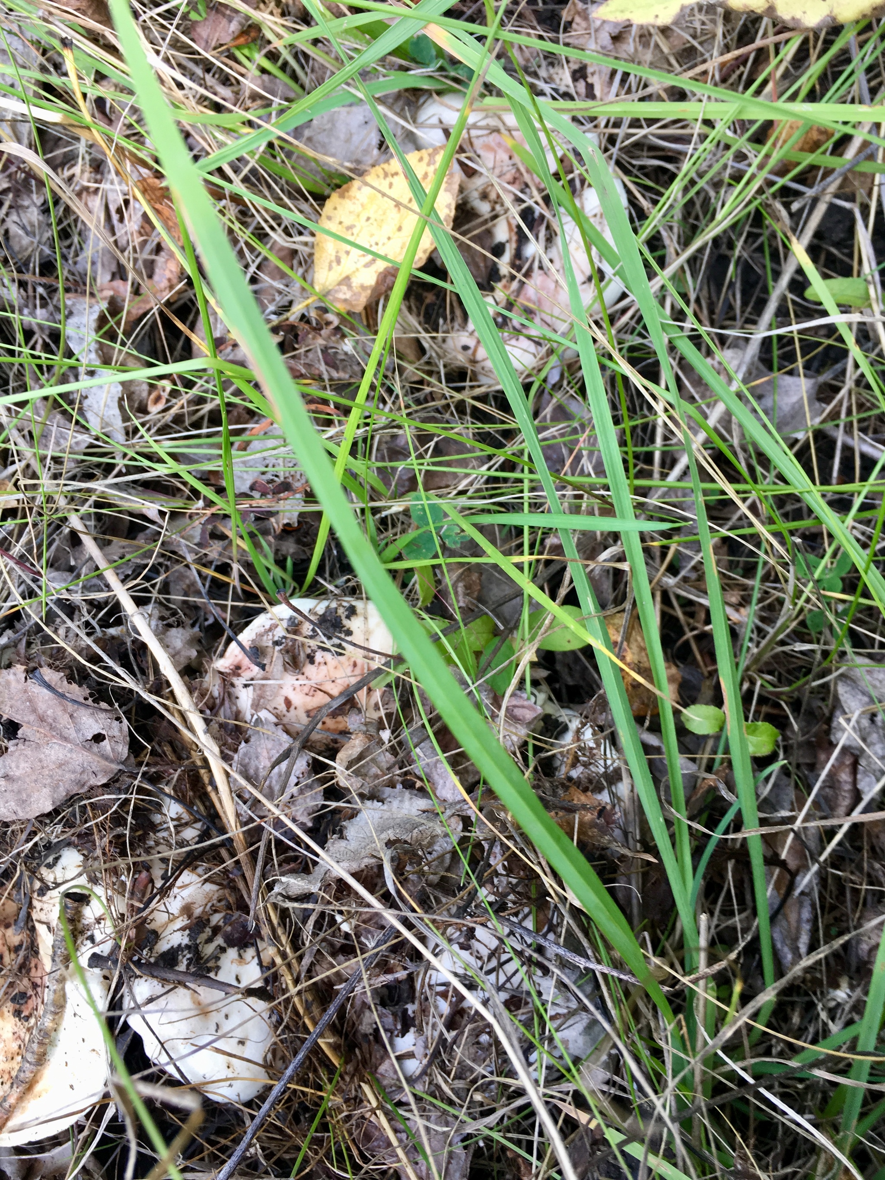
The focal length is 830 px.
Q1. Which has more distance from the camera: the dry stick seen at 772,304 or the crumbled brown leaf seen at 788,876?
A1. The dry stick sits farther back.

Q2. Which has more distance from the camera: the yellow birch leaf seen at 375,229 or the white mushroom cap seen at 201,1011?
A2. The yellow birch leaf sits farther back.

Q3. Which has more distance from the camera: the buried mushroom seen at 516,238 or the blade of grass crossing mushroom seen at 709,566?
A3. The buried mushroom sits farther back.

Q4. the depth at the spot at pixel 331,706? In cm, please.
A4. About 23.2cm from the camera.

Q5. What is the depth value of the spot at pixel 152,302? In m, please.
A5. Roughly 0.280m from the viewpoint.

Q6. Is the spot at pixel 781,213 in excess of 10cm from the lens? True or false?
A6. true

